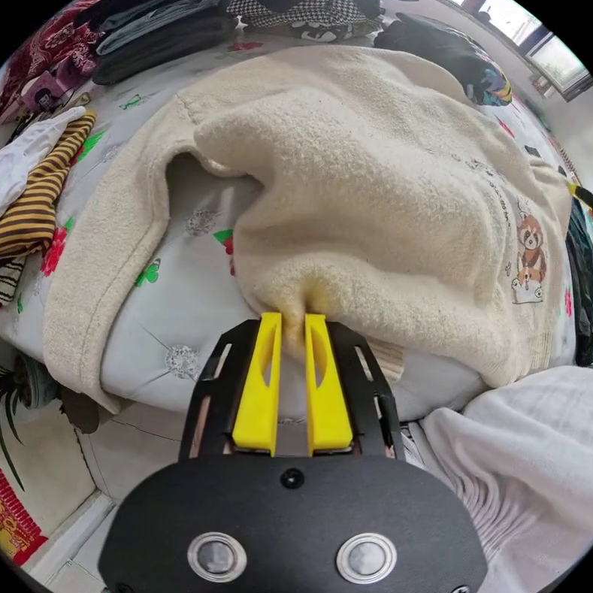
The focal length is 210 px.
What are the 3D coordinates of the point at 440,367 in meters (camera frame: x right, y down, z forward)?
(0.162, 0.077, 0.197)

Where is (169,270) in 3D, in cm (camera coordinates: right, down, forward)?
(-13.6, -3.0, 20.5)

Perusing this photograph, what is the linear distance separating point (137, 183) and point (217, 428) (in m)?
0.317

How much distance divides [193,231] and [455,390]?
36.3cm

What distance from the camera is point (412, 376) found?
19.4 centimetres

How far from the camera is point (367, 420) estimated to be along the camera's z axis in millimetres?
63

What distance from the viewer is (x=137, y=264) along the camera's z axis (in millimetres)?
198

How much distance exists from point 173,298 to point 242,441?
186 millimetres

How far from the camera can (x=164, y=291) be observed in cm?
20.0

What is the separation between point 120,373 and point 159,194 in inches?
7.93

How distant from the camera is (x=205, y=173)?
8.89 inches

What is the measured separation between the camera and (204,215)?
0.715 feet

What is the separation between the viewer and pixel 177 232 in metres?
0.213

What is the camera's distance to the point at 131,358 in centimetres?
18.6

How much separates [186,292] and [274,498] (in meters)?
0.204

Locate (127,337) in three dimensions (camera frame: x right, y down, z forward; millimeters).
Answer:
(-188, 41, 188)

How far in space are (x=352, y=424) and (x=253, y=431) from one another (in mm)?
34

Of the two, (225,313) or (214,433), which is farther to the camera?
(225,313)

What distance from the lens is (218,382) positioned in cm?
7.6

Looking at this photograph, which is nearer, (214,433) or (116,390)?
(214,433)

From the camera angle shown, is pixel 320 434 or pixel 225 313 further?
pixel 225 313
